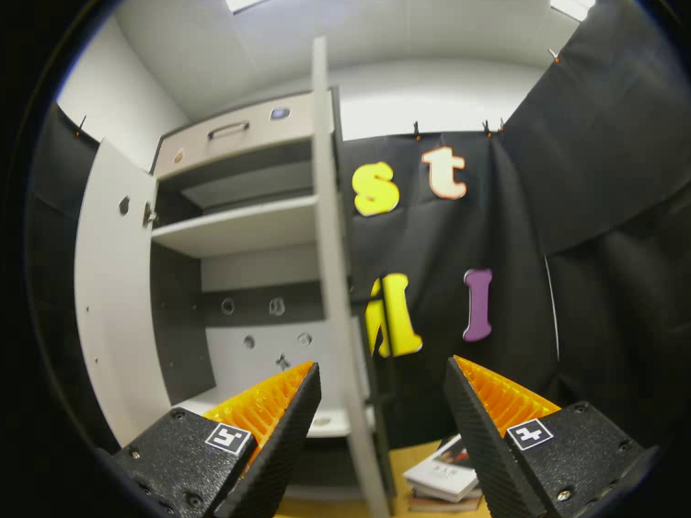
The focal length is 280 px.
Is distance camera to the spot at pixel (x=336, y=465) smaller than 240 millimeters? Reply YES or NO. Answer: NO.
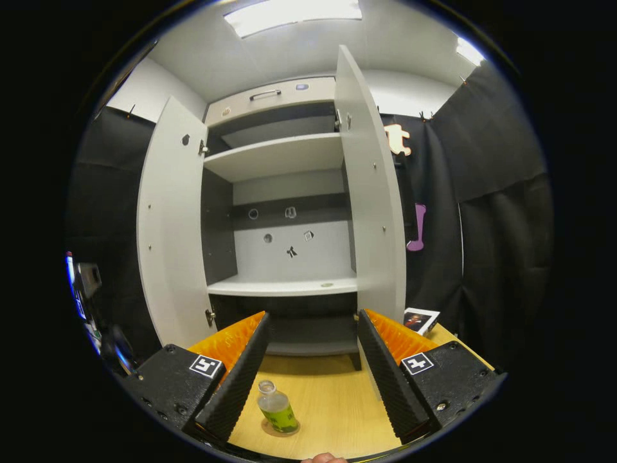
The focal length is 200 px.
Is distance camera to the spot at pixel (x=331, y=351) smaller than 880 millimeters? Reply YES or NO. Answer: YES.
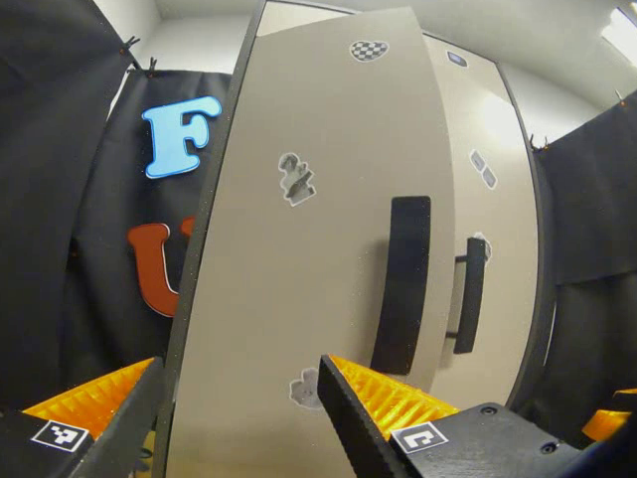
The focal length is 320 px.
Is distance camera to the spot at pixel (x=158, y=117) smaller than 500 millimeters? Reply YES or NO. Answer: NO.
